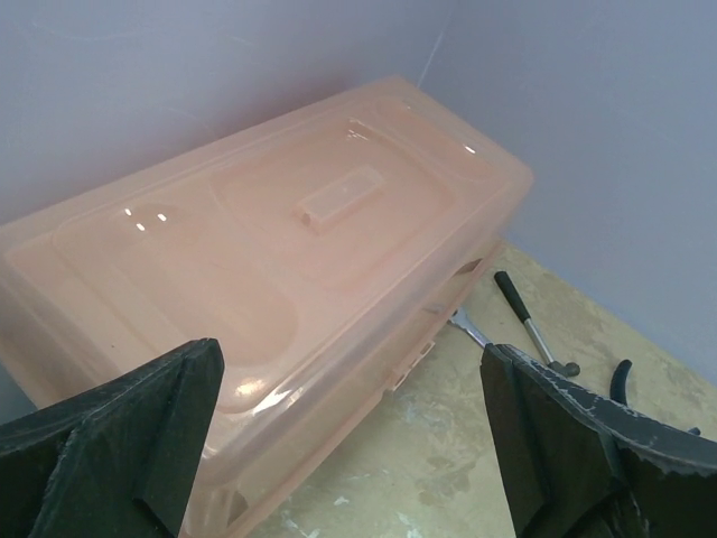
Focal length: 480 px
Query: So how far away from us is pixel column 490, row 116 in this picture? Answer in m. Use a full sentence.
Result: From the lens, pixel column 490, row 116 is about 0.657 m away.
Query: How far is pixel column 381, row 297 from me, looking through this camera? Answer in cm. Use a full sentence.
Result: Measured from the camera, pixel column 381, row 297 is 30.7 cm away.
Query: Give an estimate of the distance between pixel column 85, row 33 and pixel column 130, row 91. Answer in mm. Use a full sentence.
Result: In the real scene, pixel column 85, row 33 and pixel column 130, row 91 are separated by 47 mm, point to point.
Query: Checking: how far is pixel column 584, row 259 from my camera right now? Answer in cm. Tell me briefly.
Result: Pixel column 584, row 259 is at a depth of 68.1 cm.
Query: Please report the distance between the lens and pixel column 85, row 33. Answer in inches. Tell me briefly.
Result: Pixel column 85, row 33 is at a depth of 10.3 in.
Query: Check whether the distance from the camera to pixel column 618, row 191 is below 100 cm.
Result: yes
